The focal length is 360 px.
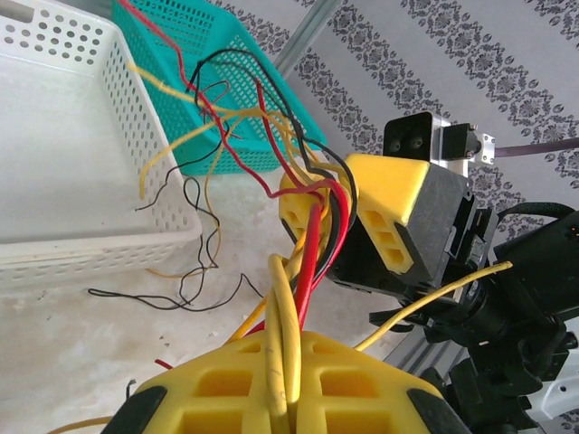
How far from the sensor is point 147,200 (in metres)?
0.411

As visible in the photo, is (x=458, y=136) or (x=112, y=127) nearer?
(x=458, y=136)

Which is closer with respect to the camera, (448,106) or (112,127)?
(112,127)

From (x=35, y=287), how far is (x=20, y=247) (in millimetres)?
85

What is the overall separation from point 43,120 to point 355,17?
26.89 inches

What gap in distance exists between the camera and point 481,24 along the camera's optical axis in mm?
646

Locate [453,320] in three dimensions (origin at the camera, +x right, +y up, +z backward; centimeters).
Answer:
(11.8, -6.9, -24.4)

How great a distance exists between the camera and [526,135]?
2.055ft

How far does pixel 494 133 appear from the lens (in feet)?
2.161

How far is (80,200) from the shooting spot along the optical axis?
0.376 meters

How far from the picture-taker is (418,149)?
241 mm

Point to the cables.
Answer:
(308,245)

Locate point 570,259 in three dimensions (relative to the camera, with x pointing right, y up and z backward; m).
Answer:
(0.177, -0.025, -0.217)

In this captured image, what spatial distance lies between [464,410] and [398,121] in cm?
35.7

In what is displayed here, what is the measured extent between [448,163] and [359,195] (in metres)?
0.108

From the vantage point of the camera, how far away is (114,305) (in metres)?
0.337

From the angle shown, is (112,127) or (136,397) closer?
(136,397)

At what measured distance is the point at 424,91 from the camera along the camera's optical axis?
727 mm
